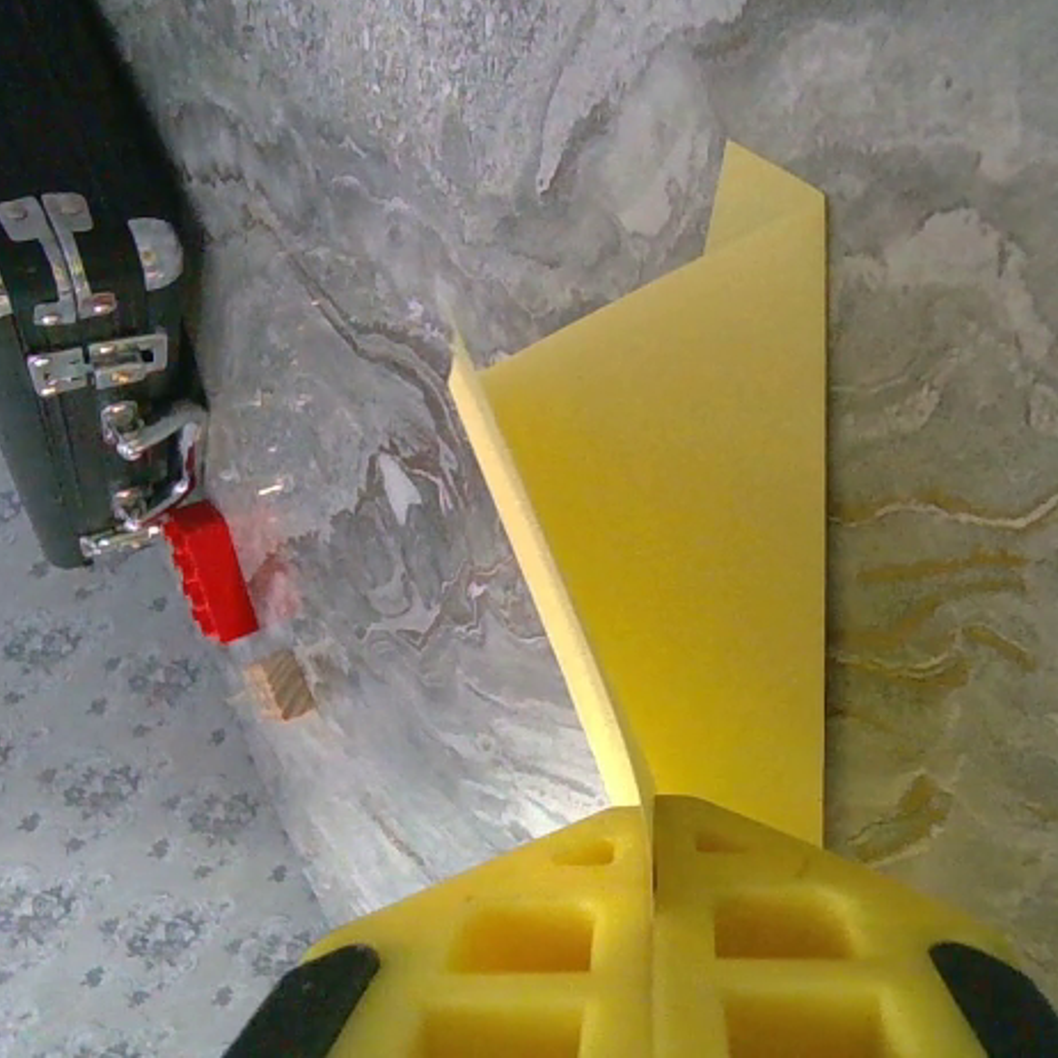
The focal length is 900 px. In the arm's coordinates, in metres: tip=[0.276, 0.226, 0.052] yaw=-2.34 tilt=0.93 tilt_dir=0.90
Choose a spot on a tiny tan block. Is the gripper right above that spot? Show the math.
Tiny tan block: pixel (278, 685)
Spot straight below the gripper: (884, 700)
Error right in the picture: about -0.294 m
Error up in the picture: about -0.185 m
Picture right, in the arm's axes = (cos(yaw), sin(yaw)) = (cos(-2.34), sin(-2.34)) = (-0.696, -0.718)
Picture up, in the arm's axes = (-sin(yaw), cos(yaw)) = (0.718, -0.696)
Move = error right * picture right + error up * picture up = -0.294 * (-0.696, -0.718) + (-0.185) * (0.718, -0.696) = (0.072, 0.340) m
Target = tip + move = (0.276, 0.226) + (0.072, 0.340) = (0.348, 0.566) m
Length of the move = sqrt(0.072^2 + 0.340^2) = 0.348 m
Lined up (within 0.02 m)? 0.348 >= 0.02, so no
